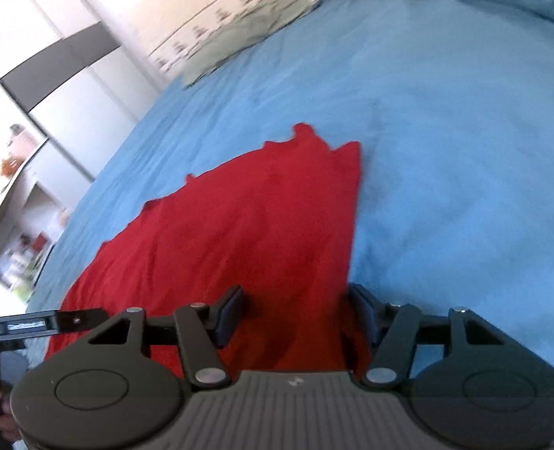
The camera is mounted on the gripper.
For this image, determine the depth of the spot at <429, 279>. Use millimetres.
130

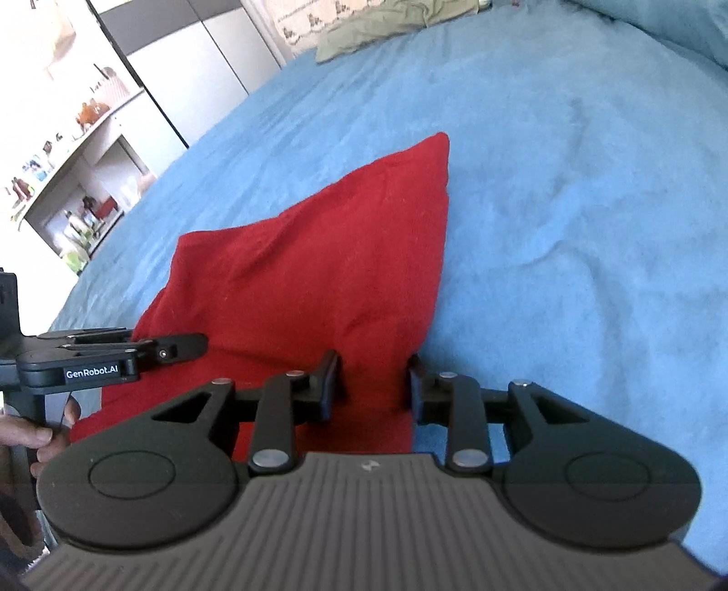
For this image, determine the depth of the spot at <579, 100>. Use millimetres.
278

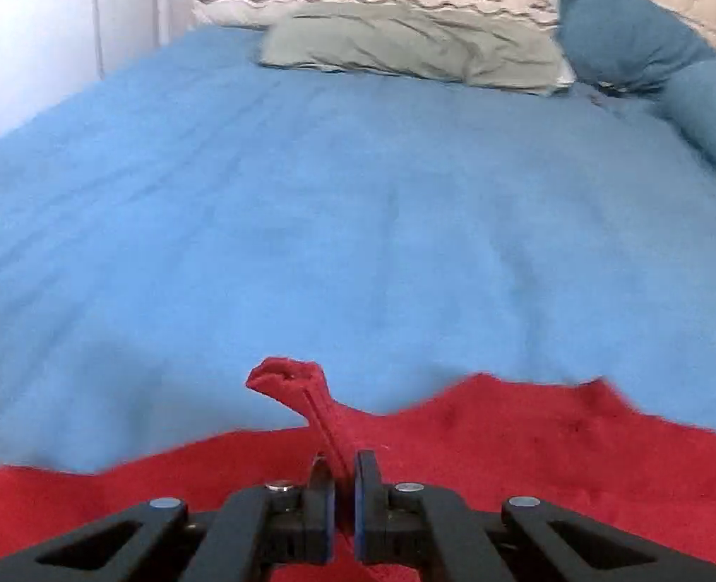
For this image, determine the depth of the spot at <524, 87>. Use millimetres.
957

